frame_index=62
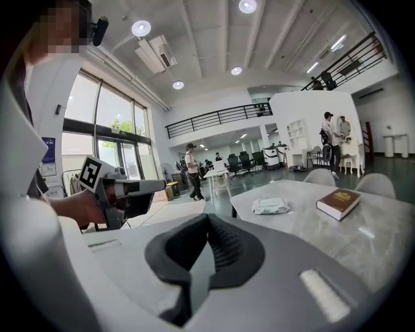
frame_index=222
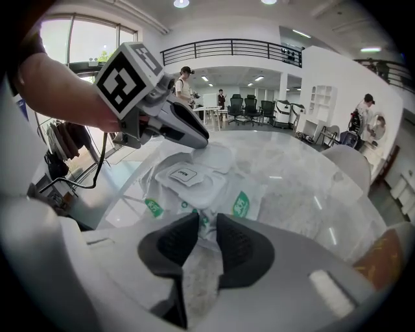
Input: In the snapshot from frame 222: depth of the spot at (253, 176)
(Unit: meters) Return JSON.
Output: {"answer_m": 0.19}
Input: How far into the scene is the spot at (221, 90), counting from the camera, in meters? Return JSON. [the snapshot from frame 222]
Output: {"answer_m": 4.18}
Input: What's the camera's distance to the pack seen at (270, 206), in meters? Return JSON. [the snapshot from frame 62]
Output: {"answer_m": 0.46}
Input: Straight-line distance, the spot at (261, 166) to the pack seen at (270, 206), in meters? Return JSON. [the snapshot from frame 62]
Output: {"answer_m": 5.59}
